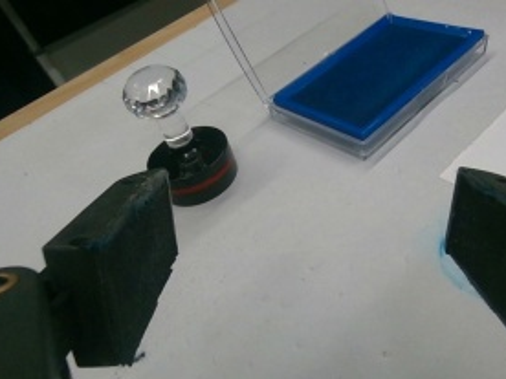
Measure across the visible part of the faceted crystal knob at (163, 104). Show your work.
Physical size ≈ 2.7 cm
Opposite edges: (151, 118), (184, 81)
Apparent size = √((184 - 151)² + (118 - 81)²) = 50 px
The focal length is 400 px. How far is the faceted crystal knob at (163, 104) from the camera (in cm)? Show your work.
Distance from the camera = focal length · physical size / apparent size = 400 · 2.7 / 50 = 21.6 cm
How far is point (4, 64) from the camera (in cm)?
137.2
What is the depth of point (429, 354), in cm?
15.9
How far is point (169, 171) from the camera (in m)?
0.238
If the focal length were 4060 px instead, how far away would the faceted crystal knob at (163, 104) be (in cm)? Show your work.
Distance from the camera = focal length · physical size / apparent size = 4060 · 2.7 / 50 = 219.2 cm
